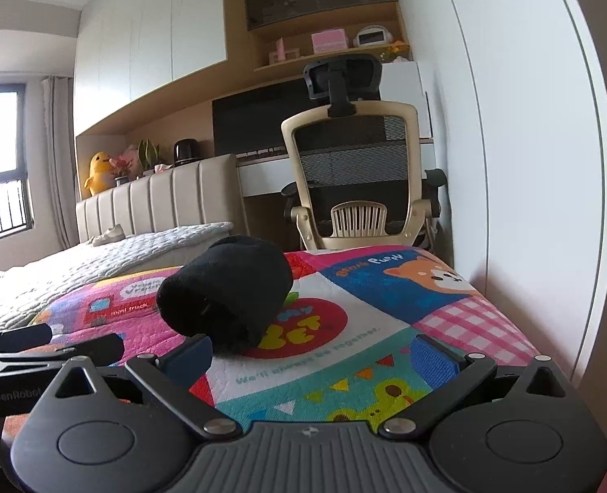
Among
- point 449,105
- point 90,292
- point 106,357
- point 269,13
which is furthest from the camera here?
point 269,13

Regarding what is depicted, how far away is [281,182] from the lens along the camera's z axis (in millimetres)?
1395

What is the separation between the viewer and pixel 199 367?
113mm

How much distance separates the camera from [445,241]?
103.8 centimetres

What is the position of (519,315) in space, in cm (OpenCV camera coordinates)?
(32.2, 9.9, 36.4)

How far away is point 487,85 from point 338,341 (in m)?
0.476

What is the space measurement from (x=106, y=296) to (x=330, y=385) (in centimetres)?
41.0

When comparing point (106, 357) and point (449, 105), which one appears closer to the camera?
point (106, 357)

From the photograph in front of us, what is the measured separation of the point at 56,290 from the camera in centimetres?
61.9

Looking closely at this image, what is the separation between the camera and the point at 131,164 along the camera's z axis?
1854 mm

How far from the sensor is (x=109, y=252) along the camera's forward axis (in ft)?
3.641

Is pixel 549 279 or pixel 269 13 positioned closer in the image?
pixel 549 279

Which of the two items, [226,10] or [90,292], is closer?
[90,292]

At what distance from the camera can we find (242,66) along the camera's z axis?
146.6 cm

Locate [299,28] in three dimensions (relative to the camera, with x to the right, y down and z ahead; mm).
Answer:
(-35, -1377, 1570)

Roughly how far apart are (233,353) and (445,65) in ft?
2.723

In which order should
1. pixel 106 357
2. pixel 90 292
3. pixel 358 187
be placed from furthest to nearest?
pixel 358 187 > pixel 90 292 > pixel 106 357

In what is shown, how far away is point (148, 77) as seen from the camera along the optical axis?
1470 mm

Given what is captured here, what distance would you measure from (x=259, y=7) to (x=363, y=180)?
1466 millimetres

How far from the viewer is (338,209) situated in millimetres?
1056

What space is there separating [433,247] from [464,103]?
0.583 meters

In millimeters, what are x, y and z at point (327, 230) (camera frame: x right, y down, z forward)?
(84, -58, 1095)

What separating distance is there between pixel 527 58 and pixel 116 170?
2221mm
